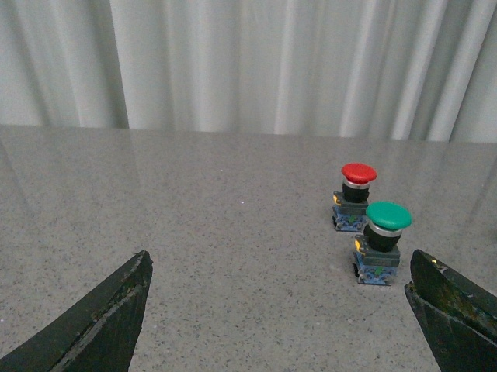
the green-capped button horizontal side vs hand: Right
the red cap L/R of the fingertips: Right
the red cap depth along approach from fingertips: 23 cm
the green-capped button distance from viewpoint: 27 cm
